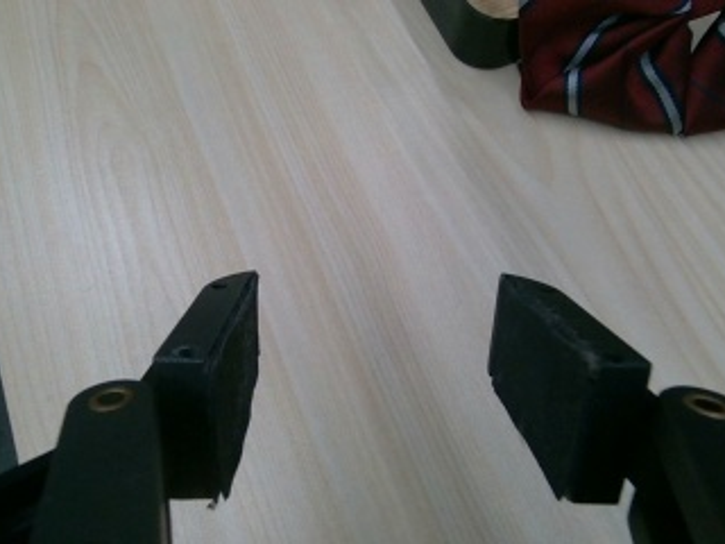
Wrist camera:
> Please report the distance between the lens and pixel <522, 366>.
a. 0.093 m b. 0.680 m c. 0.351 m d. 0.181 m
a
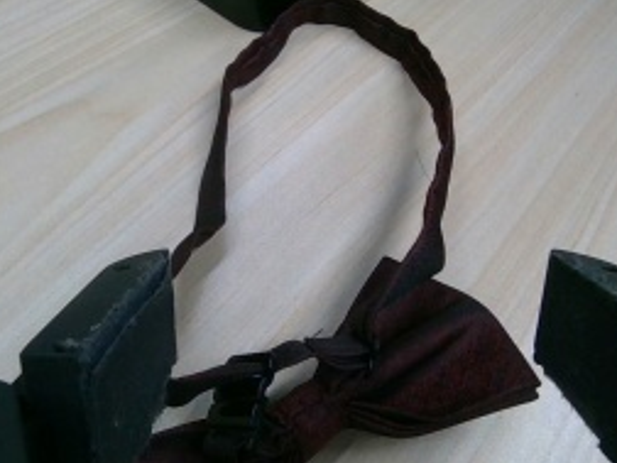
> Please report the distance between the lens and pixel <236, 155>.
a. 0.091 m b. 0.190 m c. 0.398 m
b
